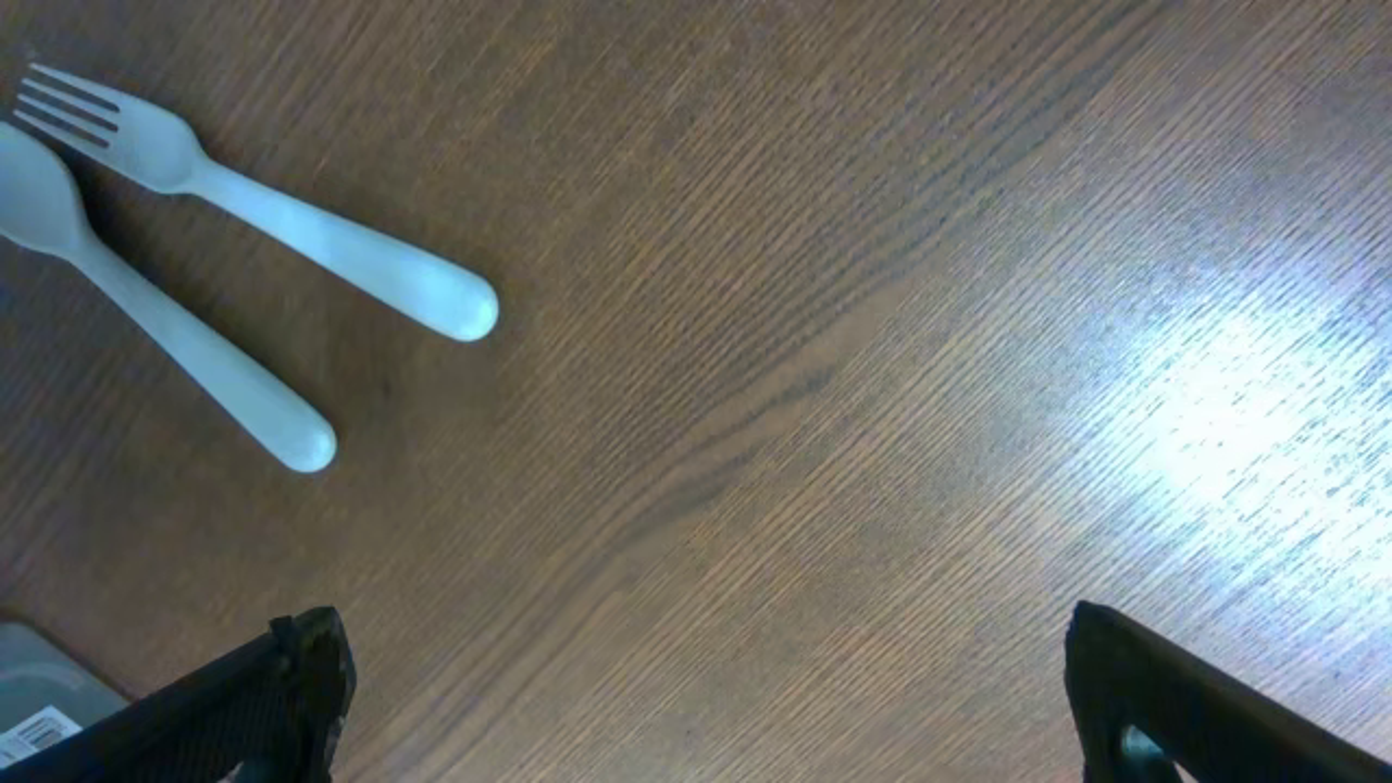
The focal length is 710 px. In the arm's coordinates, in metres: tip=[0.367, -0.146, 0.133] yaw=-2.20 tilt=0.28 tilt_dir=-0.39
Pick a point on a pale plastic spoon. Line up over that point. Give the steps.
Pale plastic spoon: pixel (46, 227)
Where the gripper would land: (720, 429)
Gap right in the image: about -0.221 m
Gap up in the image: about 0.066 m
Image right, in the arm's axes = (cos(yaw), sin(yaw)) = (cos(-2.20), sin(-2.20)) = (-0.589, -0.808)
Image up, in the arm's axes = (-sin(yaw), cos(yaw)) = (0.808, -0.589)
Move = gap right * image right + gap up * image up = -0.221 * (-0.589, -0.808) + 0.066 * (0.808, -0.589) = (0.183, 0.140) m
Target = tip + move = (0.367, -0.146) + (0.183, 0.140) = (0.550, -0.006) m
Distance to move = sqrt(0.183^2 + 0.140^2) = 0.230 m
Lined up before the move (within 0.02 m)? 0.230 >= 0.02, so no
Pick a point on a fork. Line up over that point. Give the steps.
Fork: pixel (146, 148)
Where the gripper would land: (720, 429)
Gap right in the image: about -0.184 m
Gap up in the image: about 0.090 m
Image right, in the arm's axes = (cos(yaw), sin(yaw)) = (cos(-2.20), sin(-2.20)) = (-0.589, -0.808)
Image up, in the arm's axes = (-sin(yaw), cos(yaw)) = (0.808, -0.589)
Move = gap right * image right + gap up * image up = -0.184 * (-0.589, -0.808) + 0.090 * (0.808, -0.589) = (0.181, 0.096) m
Target = tip + move = (0.367, -0.146) + (0.181, 0.096) = (0.548, -0.050) m
Distance to move = sqrt(0.181^2 + 0.096^2) = 0.205 m
Lined up before the move (within 0.02 m)? 0.205 >= 0.02, so no
